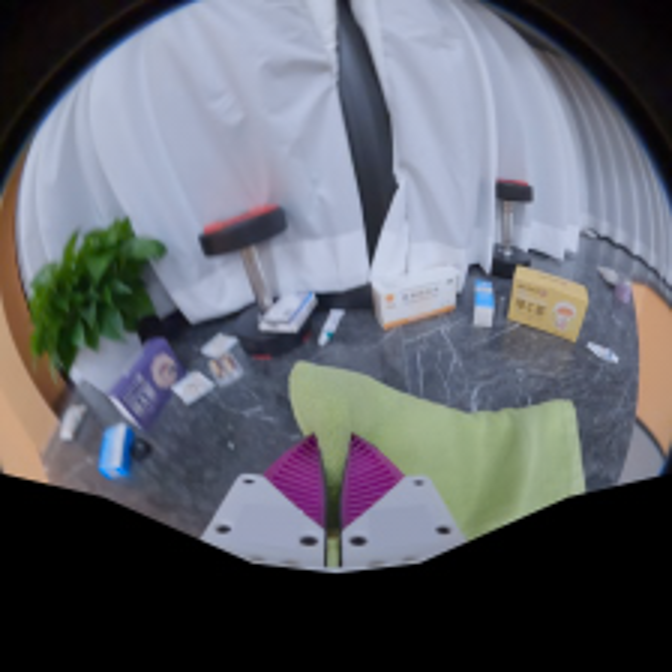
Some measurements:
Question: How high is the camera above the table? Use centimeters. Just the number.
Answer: 29.4

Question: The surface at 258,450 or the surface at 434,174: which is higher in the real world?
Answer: surface at 434,174

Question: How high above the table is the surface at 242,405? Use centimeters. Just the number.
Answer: 0.0

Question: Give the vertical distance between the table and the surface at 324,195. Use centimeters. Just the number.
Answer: 25.4

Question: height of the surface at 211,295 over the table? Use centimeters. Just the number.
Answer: 10.0

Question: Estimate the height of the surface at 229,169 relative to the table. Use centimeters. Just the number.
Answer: 35.3

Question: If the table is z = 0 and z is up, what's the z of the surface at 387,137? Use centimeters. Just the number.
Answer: 35.3

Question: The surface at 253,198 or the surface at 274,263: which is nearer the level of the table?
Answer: surface at 274,263

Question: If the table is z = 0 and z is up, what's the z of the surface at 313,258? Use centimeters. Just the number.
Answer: 13.3

